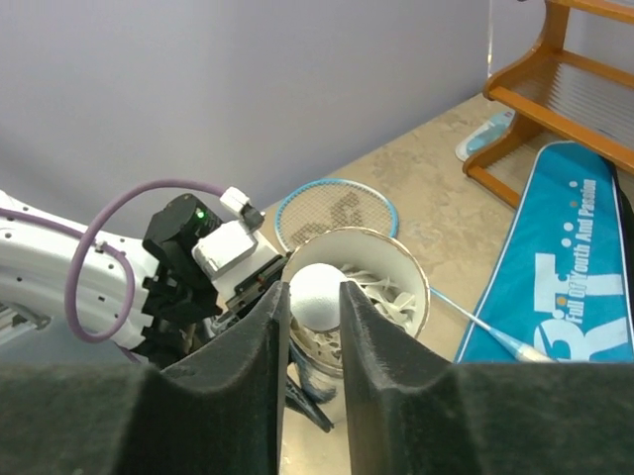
How far off is the point at (243, 295) from whoever took this picture? Tell me briefly.
=> Close to 34.5 centimeters.
Please estimate how far the point at (83, 307) lies from the tube near (386, 257). Tell me briefly.
=> Just about 39.4 centimeters.
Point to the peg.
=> I don't see the peg anywhere in the frame.
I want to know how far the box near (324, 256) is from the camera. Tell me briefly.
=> I can't find the box in this picture.
Please report the distance between the lens and the white shuttlecock. Tell me briefly.
=> 16.8 centimeters.
